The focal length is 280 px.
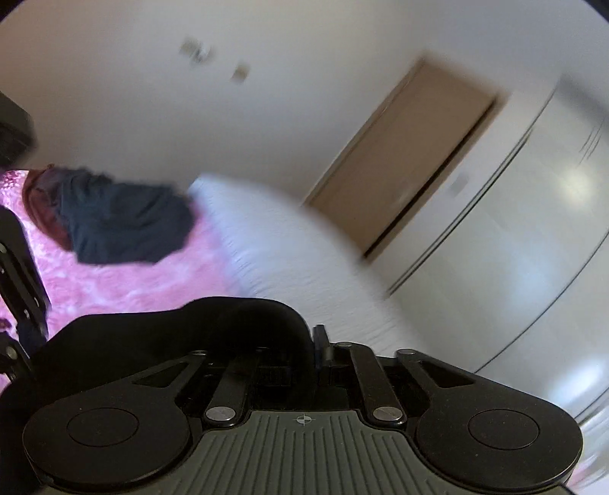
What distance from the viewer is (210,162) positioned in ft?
5.758

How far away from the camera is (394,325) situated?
3.290ft

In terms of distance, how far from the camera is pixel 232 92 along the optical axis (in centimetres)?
144.8

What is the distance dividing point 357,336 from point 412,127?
1856 millimetres

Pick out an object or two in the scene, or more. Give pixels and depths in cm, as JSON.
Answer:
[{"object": "brown door", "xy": [415, 152], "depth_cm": 196.3}, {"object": "pink cover", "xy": [133, 286], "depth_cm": 55.3}, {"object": "white duvet", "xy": [297, 244], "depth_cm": 96.6}]

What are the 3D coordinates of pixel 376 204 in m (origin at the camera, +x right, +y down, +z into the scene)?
(0.552, -0.473, 2.202)

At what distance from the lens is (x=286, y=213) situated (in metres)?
1.067

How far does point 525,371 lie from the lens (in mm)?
1419

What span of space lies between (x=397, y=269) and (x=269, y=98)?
155.2cm

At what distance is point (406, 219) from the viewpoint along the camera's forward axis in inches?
81.30

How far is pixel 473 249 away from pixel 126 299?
77.37 inches

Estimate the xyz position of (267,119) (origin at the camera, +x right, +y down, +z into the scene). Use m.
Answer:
(-0.277, -0.971, 1.729)

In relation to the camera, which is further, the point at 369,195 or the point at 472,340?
the point at 369,195

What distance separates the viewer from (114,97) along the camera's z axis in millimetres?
1053

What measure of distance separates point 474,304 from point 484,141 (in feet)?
3.854

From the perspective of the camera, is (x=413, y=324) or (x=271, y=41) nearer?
(x=271, y=41)

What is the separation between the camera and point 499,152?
1.557m

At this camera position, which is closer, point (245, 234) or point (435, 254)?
point (245, 234)
